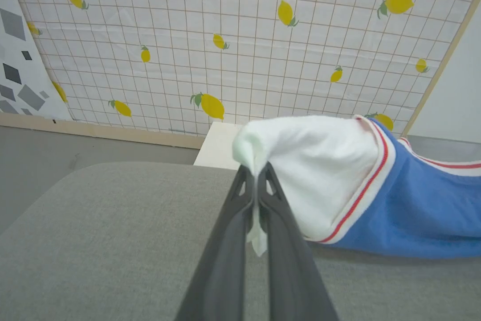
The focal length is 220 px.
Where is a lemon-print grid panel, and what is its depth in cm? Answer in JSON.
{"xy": [230, 67], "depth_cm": 66.2}
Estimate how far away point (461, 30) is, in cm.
54.7
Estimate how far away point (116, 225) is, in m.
0.22
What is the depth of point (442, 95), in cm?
82.6
